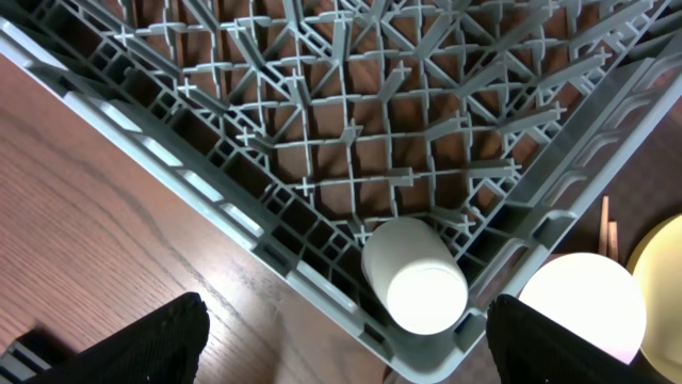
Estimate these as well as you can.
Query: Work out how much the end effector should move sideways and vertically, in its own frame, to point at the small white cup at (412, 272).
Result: right 4.7cm, down 7.9cm
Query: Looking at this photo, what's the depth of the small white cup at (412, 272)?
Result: 23.4cm
